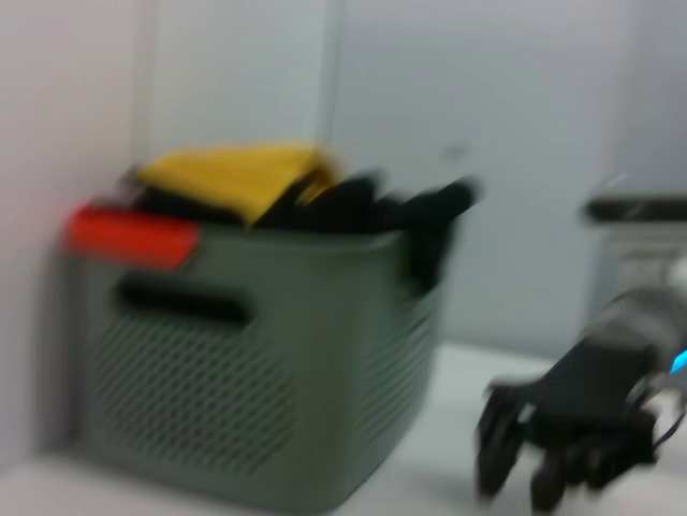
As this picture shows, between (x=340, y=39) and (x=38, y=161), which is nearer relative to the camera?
(x=38, y=161)

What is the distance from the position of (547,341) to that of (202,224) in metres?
0.589

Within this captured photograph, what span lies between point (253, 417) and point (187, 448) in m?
0.063

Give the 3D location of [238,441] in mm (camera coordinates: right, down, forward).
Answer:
(-70, 128, 467)

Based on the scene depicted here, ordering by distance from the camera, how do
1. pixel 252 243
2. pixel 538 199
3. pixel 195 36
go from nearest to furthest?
pixel 252 243, pixel 195 36, pixel 538 199

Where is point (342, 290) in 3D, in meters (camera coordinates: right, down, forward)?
(0.004, 0.019, 0.430)

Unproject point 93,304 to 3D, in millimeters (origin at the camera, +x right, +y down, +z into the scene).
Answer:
(-183, 32, 496)

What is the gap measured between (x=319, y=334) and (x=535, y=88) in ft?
1.844

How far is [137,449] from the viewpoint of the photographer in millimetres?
499

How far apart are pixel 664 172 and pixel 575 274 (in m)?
0.165

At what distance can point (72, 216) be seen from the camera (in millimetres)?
487

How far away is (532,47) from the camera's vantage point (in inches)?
33.14

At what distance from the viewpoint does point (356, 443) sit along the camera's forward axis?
47.6 cm

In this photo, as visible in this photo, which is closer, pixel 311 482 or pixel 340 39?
pixel 311 482

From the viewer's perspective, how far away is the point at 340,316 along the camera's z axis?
0.434m

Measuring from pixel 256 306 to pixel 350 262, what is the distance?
0.231 ft

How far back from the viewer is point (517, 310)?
0.901m

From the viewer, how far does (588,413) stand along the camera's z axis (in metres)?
0.416

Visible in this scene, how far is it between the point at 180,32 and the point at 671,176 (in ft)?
1.996

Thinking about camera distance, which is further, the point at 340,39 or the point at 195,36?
the point at 340,39

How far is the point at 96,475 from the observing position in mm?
507

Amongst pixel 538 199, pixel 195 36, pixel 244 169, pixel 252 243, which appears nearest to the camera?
pixel 252 243

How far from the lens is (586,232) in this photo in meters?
0.857
